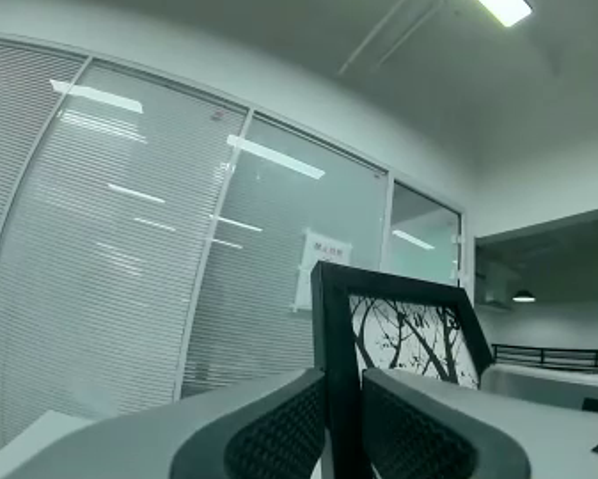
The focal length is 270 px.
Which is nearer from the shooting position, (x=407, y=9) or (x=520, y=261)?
(x=407, y=9)

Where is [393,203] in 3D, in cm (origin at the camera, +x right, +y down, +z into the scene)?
(76.9, -30.6, 210.1)

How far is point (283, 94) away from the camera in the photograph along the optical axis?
6.107 feet

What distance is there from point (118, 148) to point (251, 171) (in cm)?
79.3

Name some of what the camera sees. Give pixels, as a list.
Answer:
- black bar (346, 469)

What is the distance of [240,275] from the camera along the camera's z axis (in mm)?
1520

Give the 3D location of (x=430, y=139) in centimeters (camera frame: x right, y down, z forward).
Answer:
(129.7, -103.1, 240.2)

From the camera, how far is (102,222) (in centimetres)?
130.5

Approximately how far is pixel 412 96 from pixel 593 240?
5512mm

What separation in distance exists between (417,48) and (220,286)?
9.019 feet

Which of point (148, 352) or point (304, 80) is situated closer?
point (148, 352)

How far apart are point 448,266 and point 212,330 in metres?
2.08

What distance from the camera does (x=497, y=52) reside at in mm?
1880

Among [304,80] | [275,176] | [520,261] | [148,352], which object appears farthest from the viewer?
[520,261]

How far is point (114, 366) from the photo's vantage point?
3.918 ft

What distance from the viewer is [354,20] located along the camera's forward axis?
201.9cm

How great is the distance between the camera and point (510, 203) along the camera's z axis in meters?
2.12

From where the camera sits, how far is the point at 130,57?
4.885 feet
